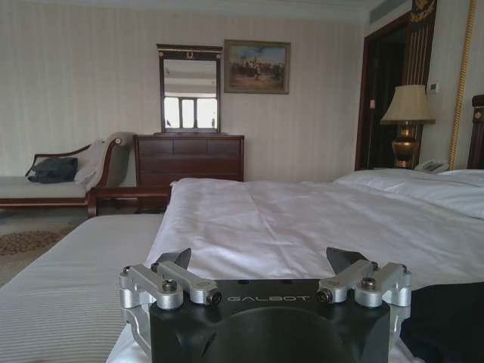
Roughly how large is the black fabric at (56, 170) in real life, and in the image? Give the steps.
Real span: about 41.5 cm
Endpoints: (32, 170), (76, 170)
Apparent span = 76 - 32 = 44 px
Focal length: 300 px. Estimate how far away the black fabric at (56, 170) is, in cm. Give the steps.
Depth = focal length * real span / apparent span = 300 * 41.5 / 44 = 283.0 cm
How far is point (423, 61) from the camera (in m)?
2.67
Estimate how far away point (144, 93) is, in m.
3.42
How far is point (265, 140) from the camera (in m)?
3.71
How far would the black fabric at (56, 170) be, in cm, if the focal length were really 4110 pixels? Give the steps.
Depth = focal length * real span / apparent span = 4110 * 41.5 / 44 = 3876.5 cm
